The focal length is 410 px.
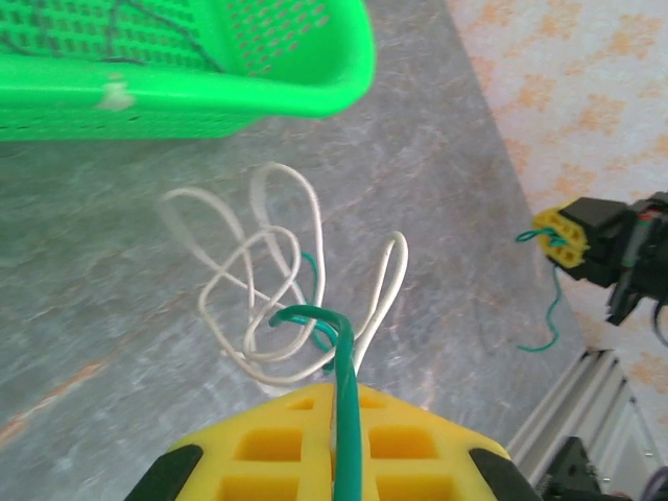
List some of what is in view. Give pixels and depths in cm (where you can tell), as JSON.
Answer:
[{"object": "grey desk", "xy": [125, 313], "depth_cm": 20.0}, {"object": "green wire", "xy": [344, 360]}]

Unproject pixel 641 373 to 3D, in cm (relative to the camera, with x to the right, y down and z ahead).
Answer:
(43.5, 16.9, 56.6)

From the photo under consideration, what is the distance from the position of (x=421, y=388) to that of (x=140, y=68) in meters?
0.28

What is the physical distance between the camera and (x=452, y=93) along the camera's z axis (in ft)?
1.63

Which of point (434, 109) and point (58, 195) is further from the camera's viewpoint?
point (434, 109)

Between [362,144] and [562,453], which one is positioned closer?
[362,144]

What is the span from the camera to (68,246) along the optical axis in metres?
0.19

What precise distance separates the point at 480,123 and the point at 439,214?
0.642ft

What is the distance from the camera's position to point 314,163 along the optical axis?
12.29 inches

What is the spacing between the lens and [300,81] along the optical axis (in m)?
0.24

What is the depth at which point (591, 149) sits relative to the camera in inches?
21.99

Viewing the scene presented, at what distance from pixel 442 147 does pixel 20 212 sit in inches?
14.92

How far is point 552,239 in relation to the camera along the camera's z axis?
1.154 feet

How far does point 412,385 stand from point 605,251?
0.592ft

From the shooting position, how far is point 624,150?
53.2cm

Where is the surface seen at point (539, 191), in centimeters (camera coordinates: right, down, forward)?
(31.7, -9.0, 61.6)

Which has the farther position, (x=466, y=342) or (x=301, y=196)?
(x=466, y=342)

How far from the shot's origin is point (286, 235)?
27.0 centimetres
